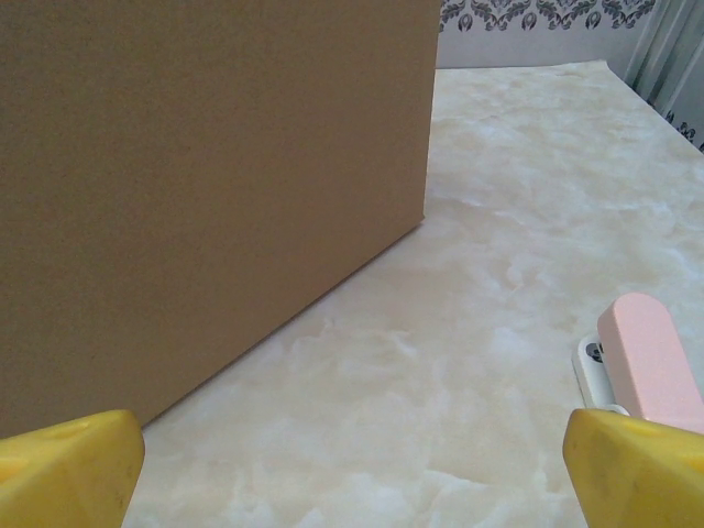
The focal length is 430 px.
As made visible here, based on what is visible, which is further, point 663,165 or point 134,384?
point 663,165

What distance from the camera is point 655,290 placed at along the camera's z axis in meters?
0.226

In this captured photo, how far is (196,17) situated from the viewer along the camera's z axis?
4.42 inches

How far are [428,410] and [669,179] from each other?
0.818ft

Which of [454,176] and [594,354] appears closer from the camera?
[594,354]

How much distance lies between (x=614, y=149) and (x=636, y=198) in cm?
6.3

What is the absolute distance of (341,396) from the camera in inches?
7.42

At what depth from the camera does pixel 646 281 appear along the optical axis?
0.759 feet

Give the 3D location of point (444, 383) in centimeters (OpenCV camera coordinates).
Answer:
(4.1, 5.1, 19.2)

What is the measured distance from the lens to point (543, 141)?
0.333 metres

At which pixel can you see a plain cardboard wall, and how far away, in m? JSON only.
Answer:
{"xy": [210, 187], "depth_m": 0.141}

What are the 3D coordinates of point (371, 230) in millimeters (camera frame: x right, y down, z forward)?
(10, -19, 221)

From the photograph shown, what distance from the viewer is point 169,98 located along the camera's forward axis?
0.118 metres

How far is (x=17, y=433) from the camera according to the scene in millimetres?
136

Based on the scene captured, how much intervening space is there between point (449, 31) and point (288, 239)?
13.13 inches

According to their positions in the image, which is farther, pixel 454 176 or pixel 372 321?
pixel 454 176

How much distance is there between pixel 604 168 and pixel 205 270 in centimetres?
28.6

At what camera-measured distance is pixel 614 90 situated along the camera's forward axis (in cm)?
39.3
